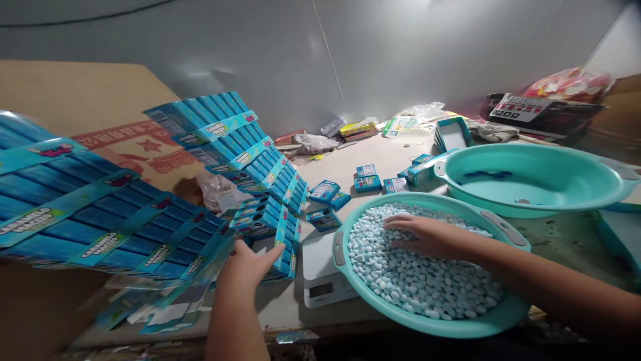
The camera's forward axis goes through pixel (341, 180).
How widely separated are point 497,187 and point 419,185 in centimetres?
20.5

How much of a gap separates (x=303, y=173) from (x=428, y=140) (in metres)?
0.691

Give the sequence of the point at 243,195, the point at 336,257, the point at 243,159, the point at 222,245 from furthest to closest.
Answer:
the point at 243,195 > the point at 222,245 > the point at 243,159 > the point at 336,257

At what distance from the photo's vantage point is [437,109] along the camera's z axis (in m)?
0.929

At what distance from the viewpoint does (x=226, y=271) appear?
0.911ft

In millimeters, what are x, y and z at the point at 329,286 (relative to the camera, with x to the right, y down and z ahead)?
(-26, 306, 345)

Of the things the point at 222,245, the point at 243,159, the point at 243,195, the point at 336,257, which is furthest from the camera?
the point at 243,195

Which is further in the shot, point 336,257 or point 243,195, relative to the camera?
point 243,195

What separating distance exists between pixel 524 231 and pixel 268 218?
592 millimetres

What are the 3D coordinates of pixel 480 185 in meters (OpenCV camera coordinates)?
(0.419, 0.019, 0.475)

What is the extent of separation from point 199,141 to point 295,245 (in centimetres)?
42.2

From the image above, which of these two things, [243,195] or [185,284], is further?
[243,195]

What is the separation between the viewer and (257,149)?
1.524 feet

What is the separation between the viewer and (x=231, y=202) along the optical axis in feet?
2.154

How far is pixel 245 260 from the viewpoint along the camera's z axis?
28.6cm

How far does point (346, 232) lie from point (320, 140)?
2.603 feet

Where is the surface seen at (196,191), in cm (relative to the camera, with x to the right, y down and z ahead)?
(-63.4, 6.0, 68.7)

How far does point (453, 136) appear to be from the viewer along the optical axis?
63.8cm

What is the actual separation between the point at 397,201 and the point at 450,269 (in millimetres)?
209

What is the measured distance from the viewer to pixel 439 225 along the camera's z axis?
0.261 meters

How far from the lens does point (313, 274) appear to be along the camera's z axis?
1.193 ft

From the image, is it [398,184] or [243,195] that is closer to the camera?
[398,184]

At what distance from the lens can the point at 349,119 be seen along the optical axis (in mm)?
1041
